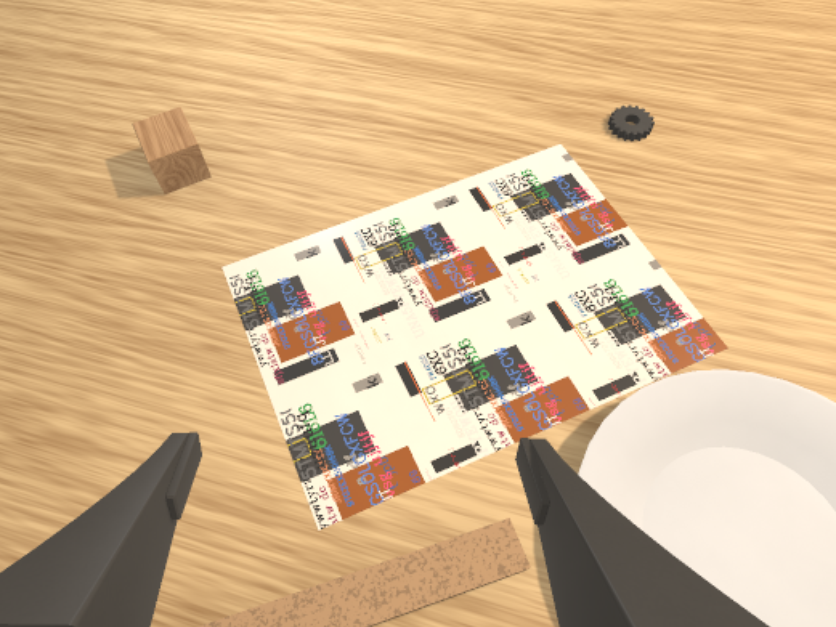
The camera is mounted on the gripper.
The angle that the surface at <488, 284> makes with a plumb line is 90 deg.
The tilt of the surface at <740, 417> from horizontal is 26 deg.
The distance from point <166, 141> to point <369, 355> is 0.236 metres.
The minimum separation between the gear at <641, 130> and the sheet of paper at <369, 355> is 0.044 metres.
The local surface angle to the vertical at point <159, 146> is 89 deg.
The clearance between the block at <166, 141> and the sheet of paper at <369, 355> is 0.091 metres.
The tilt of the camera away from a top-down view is 30 deg.
